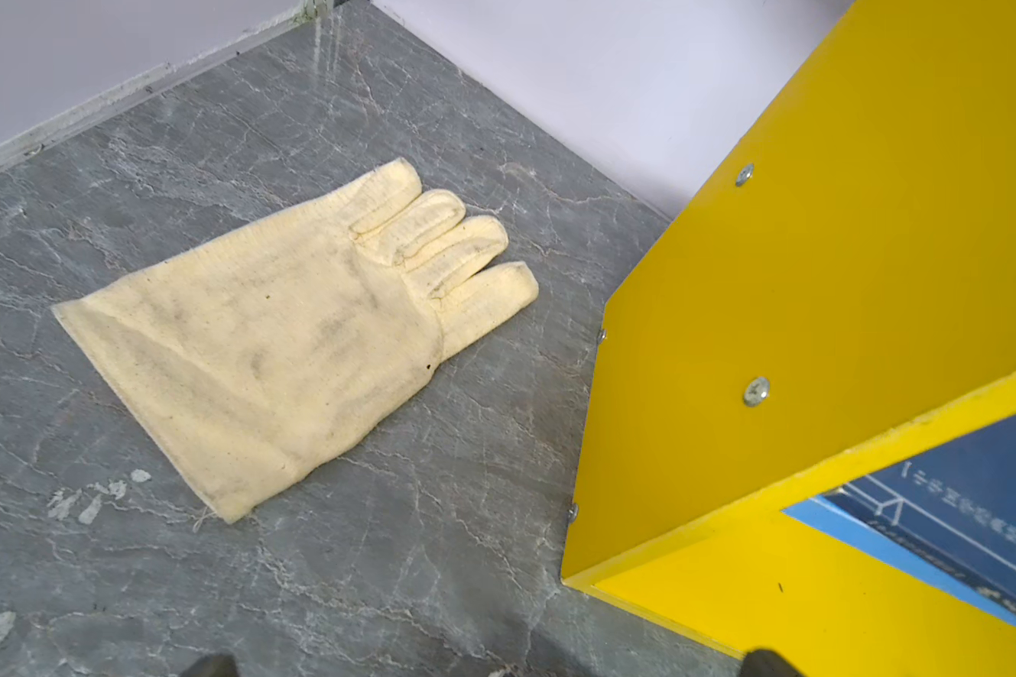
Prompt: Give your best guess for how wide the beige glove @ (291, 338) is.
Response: Around 13.8 centimetres.

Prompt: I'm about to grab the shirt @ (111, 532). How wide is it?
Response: I can't see the shirt here.

